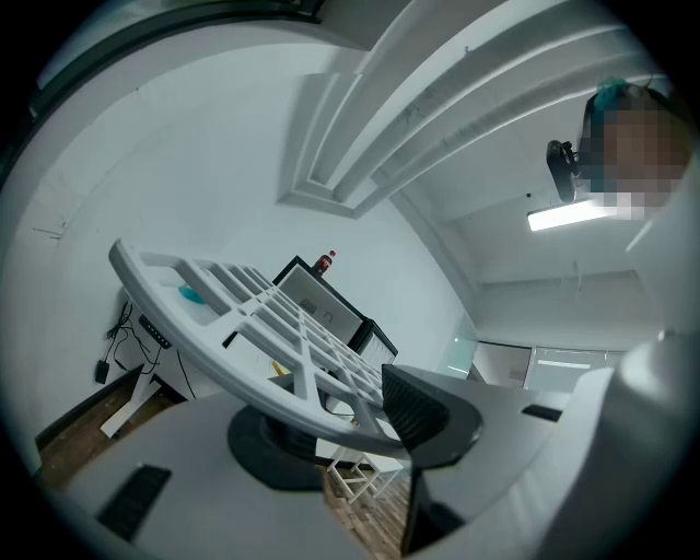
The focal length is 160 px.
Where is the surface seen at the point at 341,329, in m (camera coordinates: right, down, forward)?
(-0.052, 0.227, 0.770)

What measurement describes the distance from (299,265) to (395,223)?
51.15 inches

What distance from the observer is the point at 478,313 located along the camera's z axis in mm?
2348

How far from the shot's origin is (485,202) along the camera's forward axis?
142.9 cm

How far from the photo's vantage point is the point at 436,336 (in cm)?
173.9

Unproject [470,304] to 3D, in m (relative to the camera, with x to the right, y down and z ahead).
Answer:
(1.855, 0.347, 2.255)

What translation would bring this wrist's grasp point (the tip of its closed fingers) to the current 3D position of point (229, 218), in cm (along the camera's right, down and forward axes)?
(-68.7, -40.8, 63.7)

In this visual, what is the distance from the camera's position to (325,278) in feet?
3.878

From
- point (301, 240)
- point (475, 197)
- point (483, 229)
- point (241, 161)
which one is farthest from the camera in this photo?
point (483, 229)

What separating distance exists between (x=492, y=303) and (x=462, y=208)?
1692 mm

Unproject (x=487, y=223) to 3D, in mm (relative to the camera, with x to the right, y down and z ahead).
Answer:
(1719, -755, 1695)

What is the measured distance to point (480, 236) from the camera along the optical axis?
1.902 metres

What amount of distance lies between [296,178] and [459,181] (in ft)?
5.401

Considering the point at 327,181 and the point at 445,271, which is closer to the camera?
the point at 327,181

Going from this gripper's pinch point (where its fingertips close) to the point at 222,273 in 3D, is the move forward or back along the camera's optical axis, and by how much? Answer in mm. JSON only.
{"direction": "back", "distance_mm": 20}

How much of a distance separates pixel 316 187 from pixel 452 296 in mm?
2020

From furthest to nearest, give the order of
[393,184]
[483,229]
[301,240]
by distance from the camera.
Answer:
[483,229] > [301,240] > [393,184]

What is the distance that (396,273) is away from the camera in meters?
1.522

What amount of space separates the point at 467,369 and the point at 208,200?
3252 mm

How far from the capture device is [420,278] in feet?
5.544

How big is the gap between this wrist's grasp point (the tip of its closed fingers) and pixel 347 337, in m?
0.623

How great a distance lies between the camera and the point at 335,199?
4.260 ft

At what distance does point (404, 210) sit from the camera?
5.578ft

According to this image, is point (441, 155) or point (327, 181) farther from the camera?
point (327, 181)

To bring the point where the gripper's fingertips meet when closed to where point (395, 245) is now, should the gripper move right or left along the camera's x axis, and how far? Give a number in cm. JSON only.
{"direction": "right", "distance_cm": 40.9}

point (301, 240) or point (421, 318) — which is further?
point (421, 318)

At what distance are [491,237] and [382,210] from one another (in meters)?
1.605
